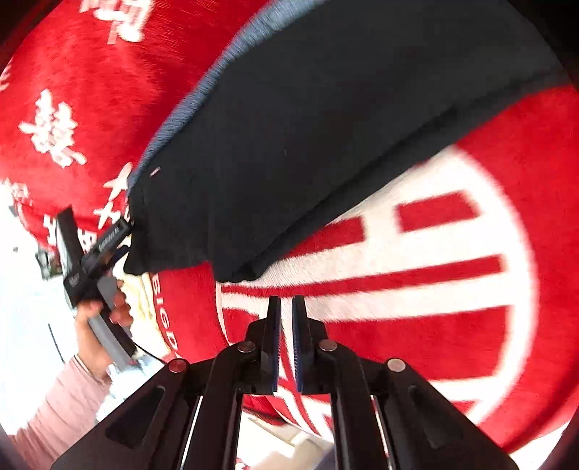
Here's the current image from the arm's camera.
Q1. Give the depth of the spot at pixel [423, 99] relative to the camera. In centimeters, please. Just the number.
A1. 8

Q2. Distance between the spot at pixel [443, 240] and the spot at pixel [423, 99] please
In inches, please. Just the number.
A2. 3

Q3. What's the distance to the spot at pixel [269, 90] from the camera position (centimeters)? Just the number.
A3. 15

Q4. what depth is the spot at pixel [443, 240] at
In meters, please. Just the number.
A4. 0.09

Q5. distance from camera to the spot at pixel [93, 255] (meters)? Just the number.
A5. 0.21

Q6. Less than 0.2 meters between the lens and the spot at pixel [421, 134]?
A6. Yes.

